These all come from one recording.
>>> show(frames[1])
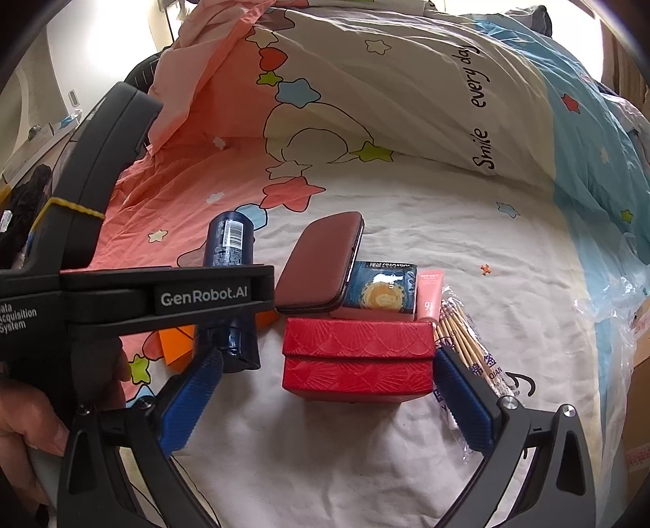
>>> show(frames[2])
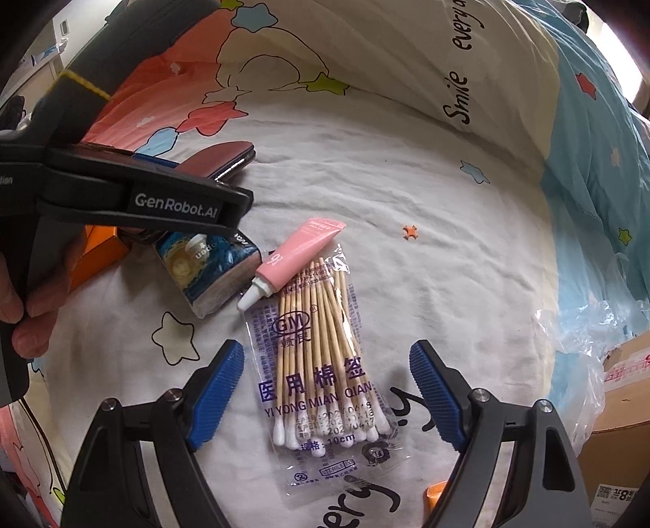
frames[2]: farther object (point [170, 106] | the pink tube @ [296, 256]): point [170, 106]
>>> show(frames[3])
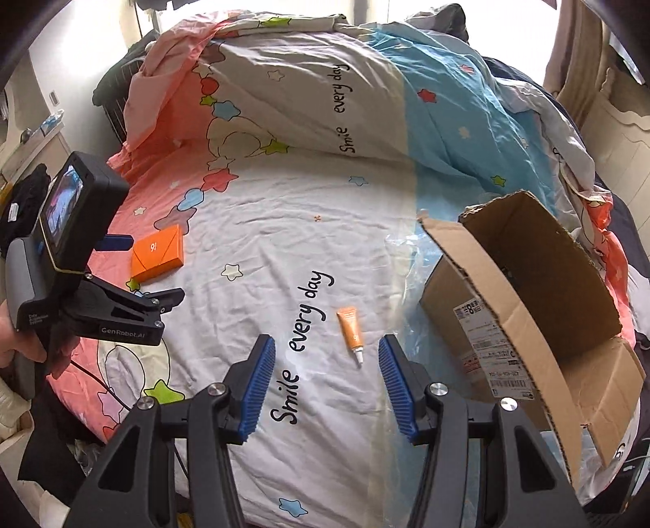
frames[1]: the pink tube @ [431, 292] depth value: 17.9 centimetres
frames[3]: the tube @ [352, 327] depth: 30.5 centimetres
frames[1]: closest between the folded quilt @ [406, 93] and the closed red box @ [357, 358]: the closed red box
